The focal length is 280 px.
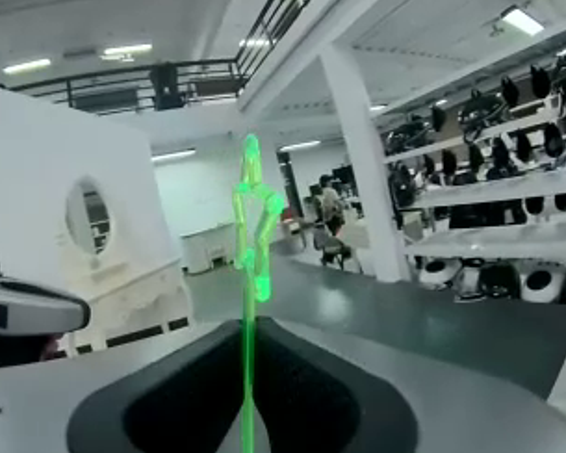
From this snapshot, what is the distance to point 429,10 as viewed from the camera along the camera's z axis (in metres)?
2.371

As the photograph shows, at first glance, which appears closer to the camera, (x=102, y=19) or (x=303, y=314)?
(x=303, y=314)

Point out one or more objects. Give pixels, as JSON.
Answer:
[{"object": "star stick", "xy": [249, 320]}]

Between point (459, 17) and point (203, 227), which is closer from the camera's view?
point (459, 17)

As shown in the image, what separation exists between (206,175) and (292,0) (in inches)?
134.63

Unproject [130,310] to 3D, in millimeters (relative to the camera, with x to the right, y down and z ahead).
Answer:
(-1039, 619, 1781)

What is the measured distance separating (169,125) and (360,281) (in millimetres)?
3762

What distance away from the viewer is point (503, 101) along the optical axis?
64.56 inches

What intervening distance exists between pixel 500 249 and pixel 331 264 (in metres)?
2.706

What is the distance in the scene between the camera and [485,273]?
199.9 cm

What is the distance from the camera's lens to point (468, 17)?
2.566 m

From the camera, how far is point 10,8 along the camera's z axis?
9.201 feet

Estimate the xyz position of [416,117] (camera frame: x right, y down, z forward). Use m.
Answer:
(1.375, -1.053, 2.598)

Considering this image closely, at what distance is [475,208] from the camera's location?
2627mm

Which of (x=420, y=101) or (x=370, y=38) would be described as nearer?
(x=420, y=101)

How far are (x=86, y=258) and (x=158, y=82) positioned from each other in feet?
11.479

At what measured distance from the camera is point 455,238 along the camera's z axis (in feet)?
7.924

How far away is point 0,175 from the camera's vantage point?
1.432 metres
